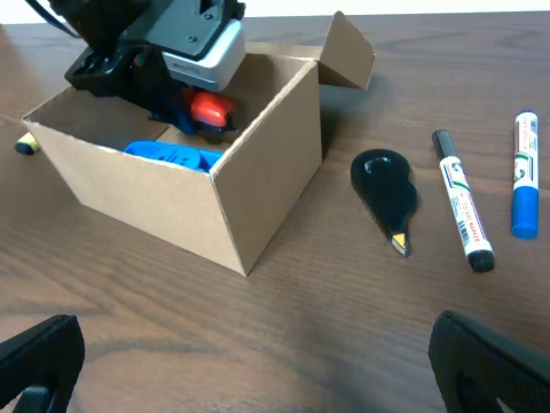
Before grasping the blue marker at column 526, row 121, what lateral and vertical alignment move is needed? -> 22.8 centimetres right; 0.7 centimetres up
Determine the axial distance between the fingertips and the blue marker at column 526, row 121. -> 23.9 centimetres
